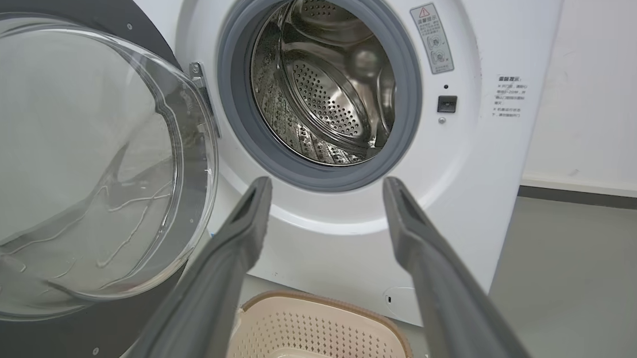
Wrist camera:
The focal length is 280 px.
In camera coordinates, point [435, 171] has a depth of 41.3 centimeters.
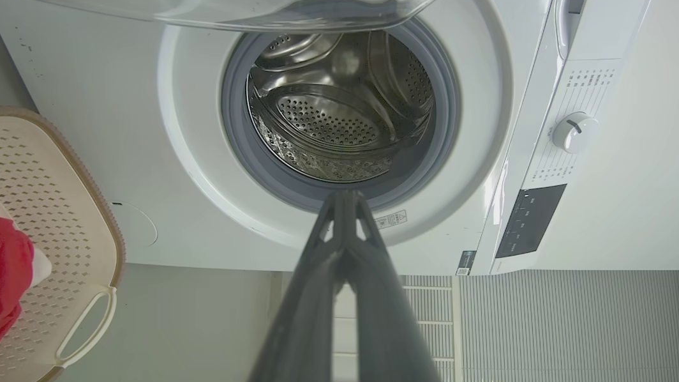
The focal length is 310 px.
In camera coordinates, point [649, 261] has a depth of 63.6 centimeters.
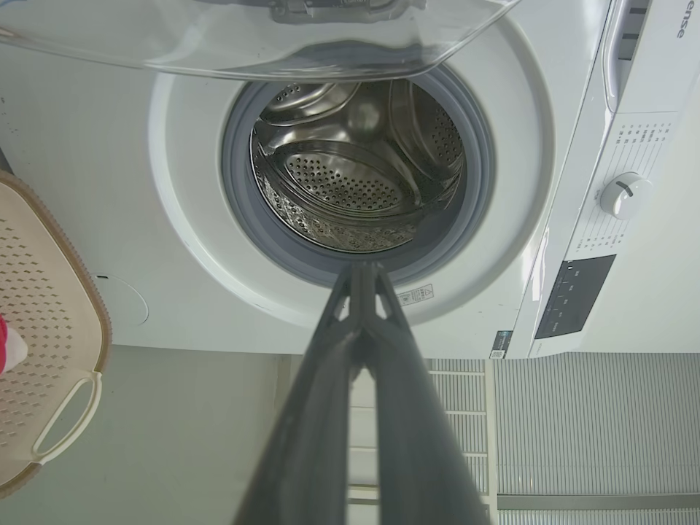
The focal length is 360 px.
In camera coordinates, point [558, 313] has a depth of 53.9 centimeters.
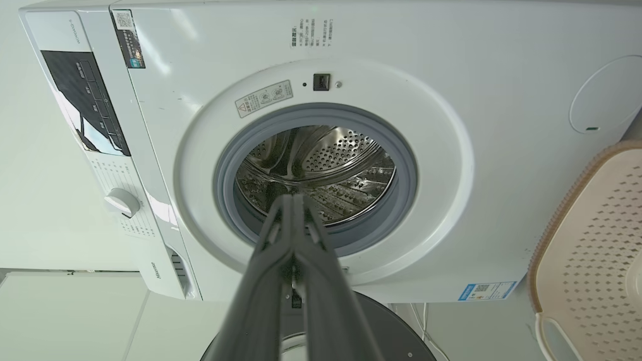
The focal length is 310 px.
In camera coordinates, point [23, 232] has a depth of 111.0 centimeters.
